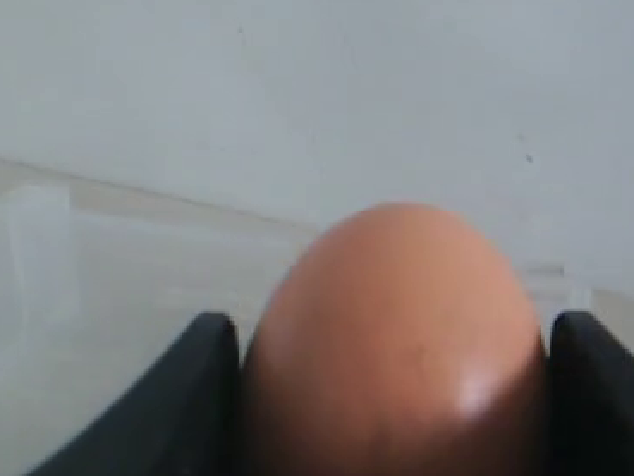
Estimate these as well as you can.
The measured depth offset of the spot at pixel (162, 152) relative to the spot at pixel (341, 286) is 0.397 m.
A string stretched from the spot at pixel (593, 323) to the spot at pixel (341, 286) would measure 0.035 m.
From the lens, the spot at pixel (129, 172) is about 0.519 m away.
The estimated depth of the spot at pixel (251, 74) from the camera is 0.443 m.
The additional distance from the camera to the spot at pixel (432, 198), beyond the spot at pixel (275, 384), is 0.325 m.
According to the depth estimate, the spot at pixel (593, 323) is 0.111 m from the camera.
